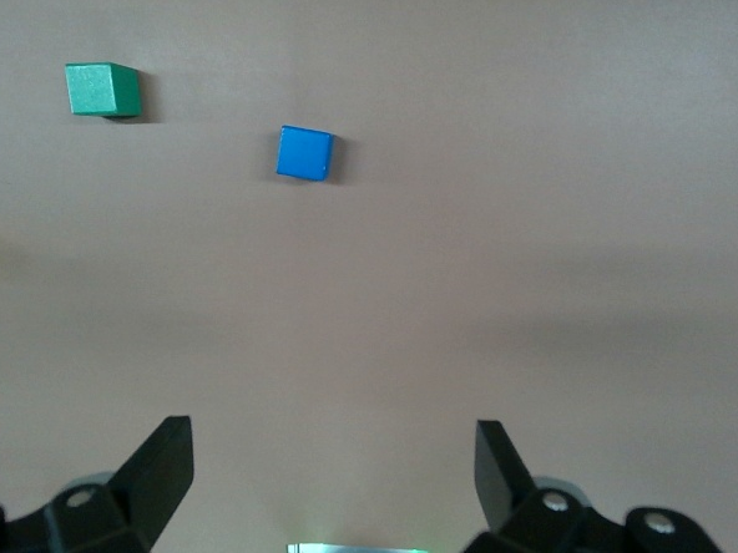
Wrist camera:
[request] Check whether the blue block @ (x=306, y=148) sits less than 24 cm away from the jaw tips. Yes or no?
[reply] No.
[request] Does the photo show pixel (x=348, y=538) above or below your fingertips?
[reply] Below.
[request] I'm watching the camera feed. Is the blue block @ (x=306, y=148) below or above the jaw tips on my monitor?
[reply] Above.
